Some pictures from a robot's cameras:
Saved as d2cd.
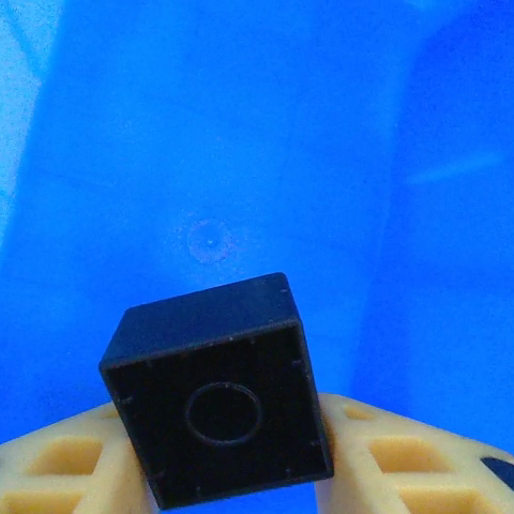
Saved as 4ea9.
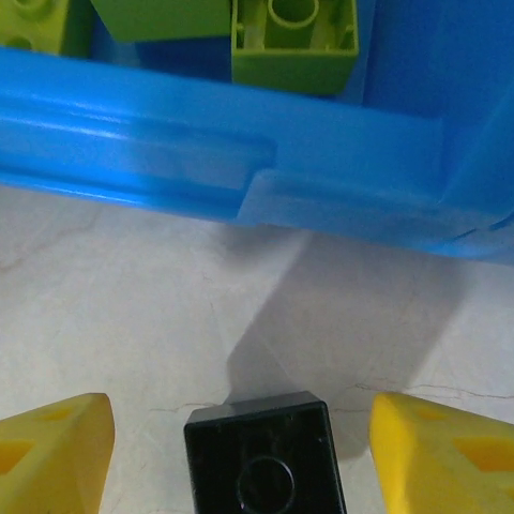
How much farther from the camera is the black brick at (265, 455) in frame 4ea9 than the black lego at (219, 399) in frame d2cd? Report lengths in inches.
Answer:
0.8 in.
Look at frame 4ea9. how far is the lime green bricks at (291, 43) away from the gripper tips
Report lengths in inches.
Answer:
3.7 in.
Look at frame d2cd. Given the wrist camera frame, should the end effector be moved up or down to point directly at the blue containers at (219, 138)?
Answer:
Up.
